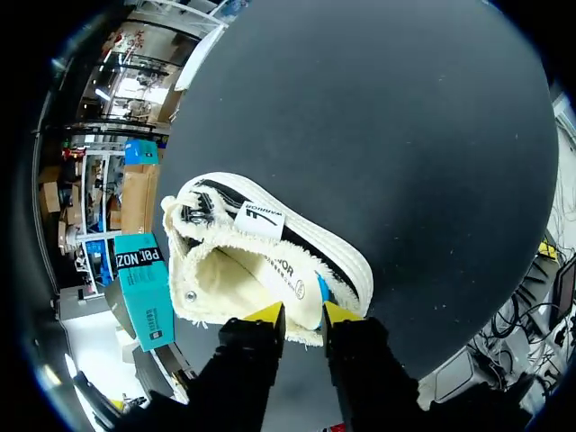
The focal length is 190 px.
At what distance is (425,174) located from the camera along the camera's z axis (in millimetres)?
112

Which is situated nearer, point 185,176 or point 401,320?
point 401,320

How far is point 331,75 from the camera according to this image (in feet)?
0.461

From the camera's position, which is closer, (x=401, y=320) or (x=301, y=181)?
(x=401, y=320)

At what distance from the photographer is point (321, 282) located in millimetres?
113

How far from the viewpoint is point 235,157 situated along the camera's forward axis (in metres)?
0.219

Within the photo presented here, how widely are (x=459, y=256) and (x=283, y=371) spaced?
243mm

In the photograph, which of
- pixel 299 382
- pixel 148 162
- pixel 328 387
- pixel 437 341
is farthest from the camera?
pixel 148 162

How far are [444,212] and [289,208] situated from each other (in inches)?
5.31

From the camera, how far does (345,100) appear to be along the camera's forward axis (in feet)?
0.453

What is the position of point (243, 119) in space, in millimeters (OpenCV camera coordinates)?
(-74, -144, 209)

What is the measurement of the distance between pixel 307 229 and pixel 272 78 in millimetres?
195

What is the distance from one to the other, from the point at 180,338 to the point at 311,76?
72.0 centimetres

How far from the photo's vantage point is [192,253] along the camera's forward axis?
11.2cm

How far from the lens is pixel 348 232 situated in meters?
0.149

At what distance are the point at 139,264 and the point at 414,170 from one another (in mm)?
568

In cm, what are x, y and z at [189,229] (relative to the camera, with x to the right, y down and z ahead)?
(-6.6, 0.0, 9.9)

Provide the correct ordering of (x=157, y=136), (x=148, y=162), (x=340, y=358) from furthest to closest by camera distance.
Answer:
(x=157, y=136)
(x=148, y=162)
(x=340, y=358)

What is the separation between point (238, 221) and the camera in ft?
0.414

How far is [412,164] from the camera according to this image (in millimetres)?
117

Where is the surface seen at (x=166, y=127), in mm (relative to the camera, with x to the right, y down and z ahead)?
(-1608, -1232, 1611)

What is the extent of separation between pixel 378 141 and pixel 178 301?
20.8 cm
